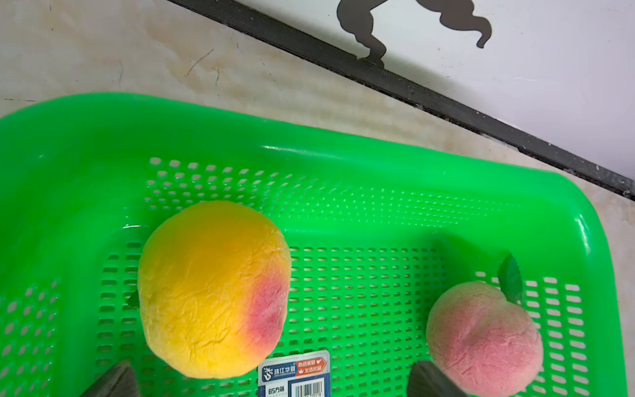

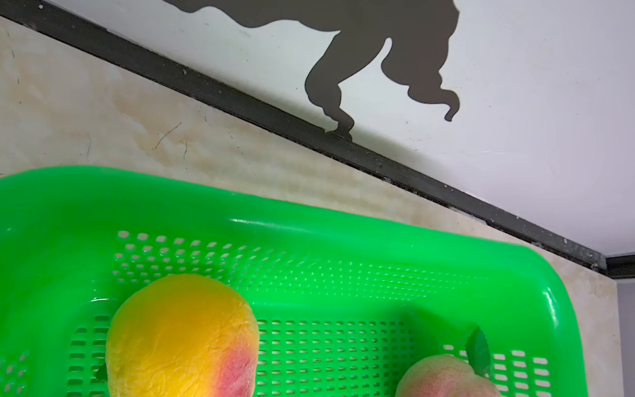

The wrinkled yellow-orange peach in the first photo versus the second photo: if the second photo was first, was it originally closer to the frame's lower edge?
Yes
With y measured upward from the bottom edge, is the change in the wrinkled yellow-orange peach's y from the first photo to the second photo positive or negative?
Negative
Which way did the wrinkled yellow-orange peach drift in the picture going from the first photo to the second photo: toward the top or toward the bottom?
Toward the bottom
